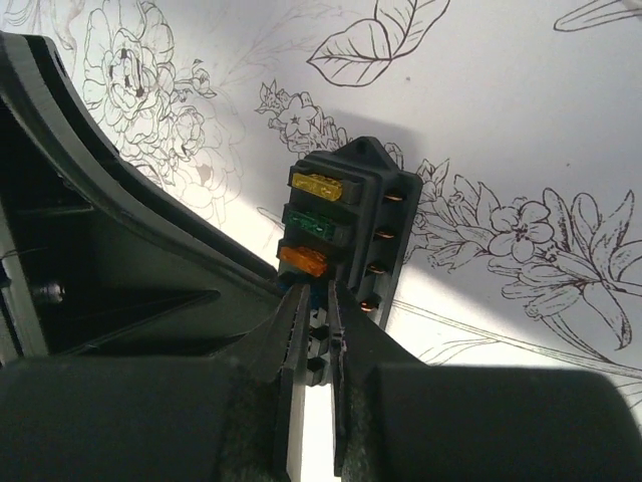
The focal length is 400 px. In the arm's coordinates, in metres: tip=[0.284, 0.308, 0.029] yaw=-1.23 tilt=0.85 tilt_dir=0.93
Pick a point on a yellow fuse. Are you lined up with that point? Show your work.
Yellow fuse: at (317, 185)
Spot straight below the gripper: (315, 288)
Error right in the image ≈ 0.002 m
Error up in the image ≈ 0.039 m
Image right, in the arm's axes = (cos(yaw), sin(yaw)) = (cos(-1.23), sin(-1.23)) = (0.334, -0.942)
Image up, in the arm's axes = (-sin(yaw), cos(yaw)) = (0.942, 0.334)
Move = error right · image right + error up · image up = 0.002 · (0.334, -0.942) + 0.039 · (0.942, 0.334) = (0.037, 0.011) m
Target = tip + move = (0.284, 0.308) + (0.037, 0.011) = (0.321, 0.319) m
Distance to move = √(0.037² + 0.011²) = 0.039 m
Lined up (within 0.02 m)? 0.039 ≥ 0.02, so no
